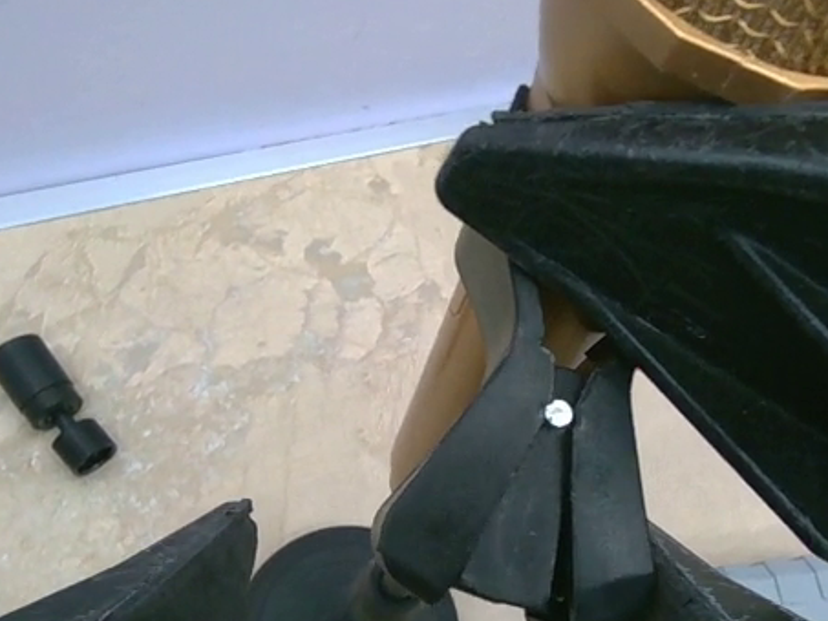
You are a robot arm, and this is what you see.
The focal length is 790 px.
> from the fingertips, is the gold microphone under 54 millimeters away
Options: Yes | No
No
